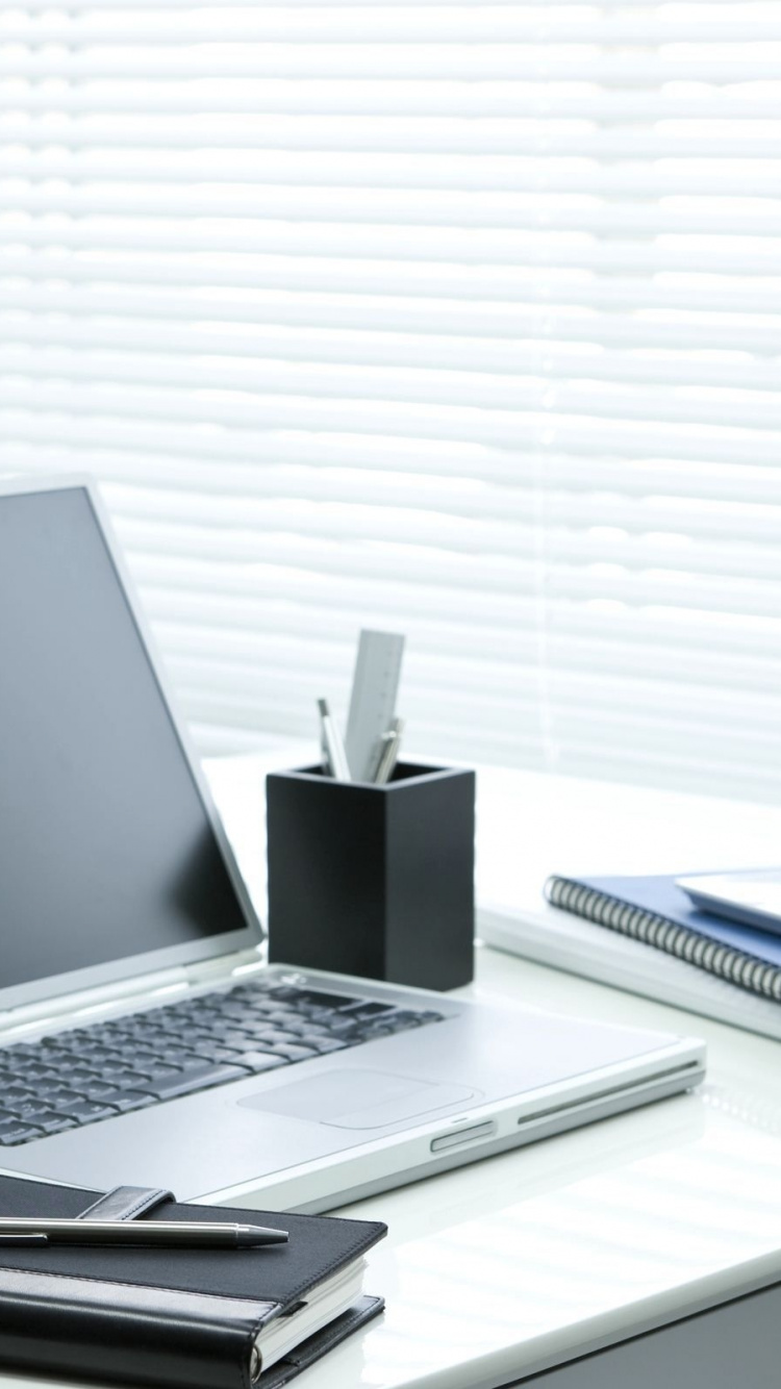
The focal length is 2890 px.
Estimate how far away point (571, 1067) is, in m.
1.268
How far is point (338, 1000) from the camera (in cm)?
136.0
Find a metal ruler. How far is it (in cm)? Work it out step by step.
Location: (373, 699)
Opposite edges: (357, 780), (383, 632)
Size in the image = sqrt((383 - 357)^2 + (780 - 632)^2) = 150 px
Real size ≈ 7.7 cm
Distance from the camera = focal length * real size / size in the image = 2890 * 7.7 / 150 = 148.4 cm
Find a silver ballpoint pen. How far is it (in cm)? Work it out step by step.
Location: (332, 743)
Opposite edges: (320, 699), (344, 780)
Size in the image = sqrt((344 - 320)^2 + (780 - 699)^2) = 84 px
Real size ≈ 4.2 cm
Distance from the camera = focal length * real size / size in the image = 2890 * 4.2 / 84 = 144.5 cm
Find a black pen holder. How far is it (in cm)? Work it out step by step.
Location: (374, 874)
Opposite edges: (269, 777), (472, 968)
Size in the image = sqrt((472 - 269)^2 + (968 - 777)^2) = 279 px
Real size ≈ 13.6 cm
Distance from the camera = focal length * real size / size in the image = 2890 * 13.6 / 279 = 140.9 cm
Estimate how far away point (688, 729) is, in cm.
196.9
